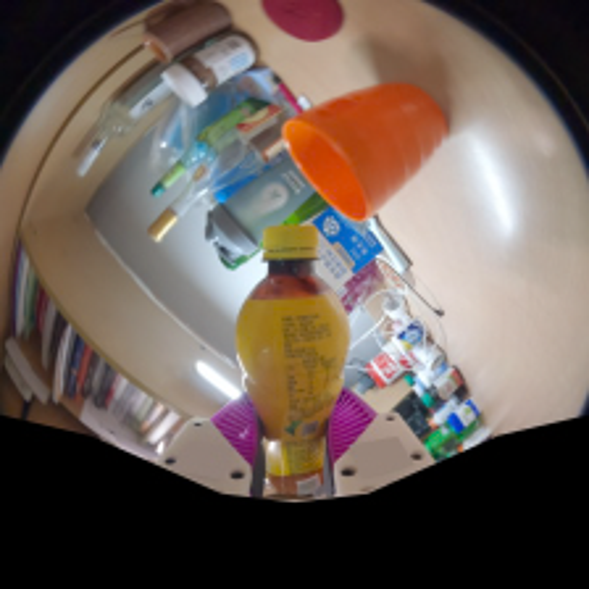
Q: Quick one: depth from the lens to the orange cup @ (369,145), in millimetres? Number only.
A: 87
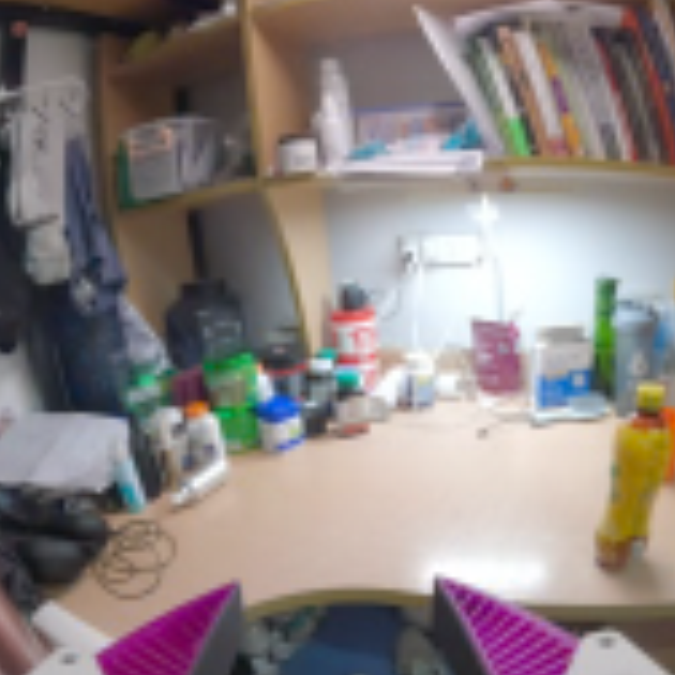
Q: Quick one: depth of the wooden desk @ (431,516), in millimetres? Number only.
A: 570
